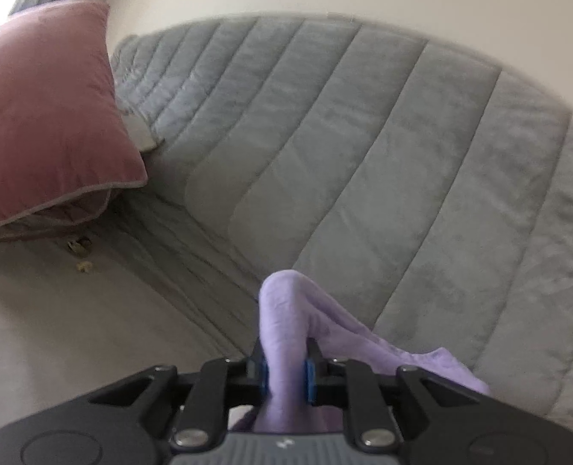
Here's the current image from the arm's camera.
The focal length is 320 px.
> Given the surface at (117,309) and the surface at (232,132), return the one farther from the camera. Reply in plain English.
The surface at (232,132), by depth.
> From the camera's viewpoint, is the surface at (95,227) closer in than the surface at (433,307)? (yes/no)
no
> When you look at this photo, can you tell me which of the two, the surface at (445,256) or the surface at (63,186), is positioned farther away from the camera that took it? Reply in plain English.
The surface at (63,186) is the more distant one.
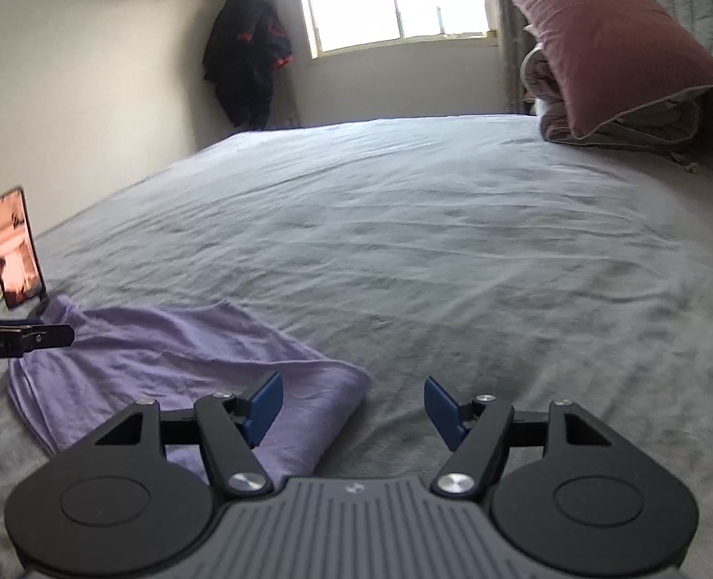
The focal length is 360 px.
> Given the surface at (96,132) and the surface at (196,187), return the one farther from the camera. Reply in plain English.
The surface at (96,132), by depth.
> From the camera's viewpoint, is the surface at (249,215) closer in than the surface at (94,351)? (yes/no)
no
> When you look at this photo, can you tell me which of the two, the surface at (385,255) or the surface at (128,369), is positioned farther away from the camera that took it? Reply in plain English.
The surface at (385,255) is the more distant one.
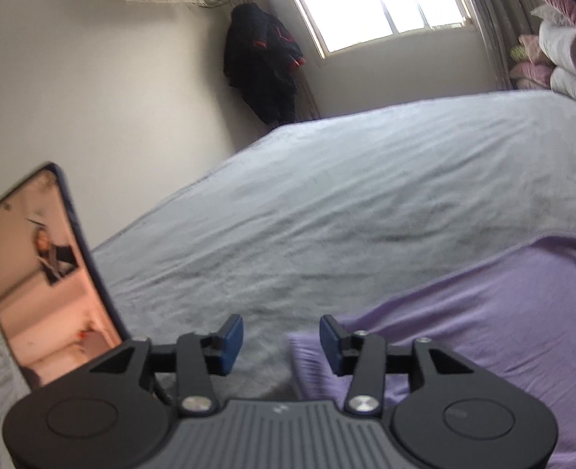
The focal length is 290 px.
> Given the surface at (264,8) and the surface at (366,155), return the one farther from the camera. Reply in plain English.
The surface at (264,8), by depth.
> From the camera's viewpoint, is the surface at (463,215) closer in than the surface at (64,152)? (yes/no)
yes
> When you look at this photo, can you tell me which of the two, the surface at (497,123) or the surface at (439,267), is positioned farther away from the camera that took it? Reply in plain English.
The surface at (497,123) is the more distant one.
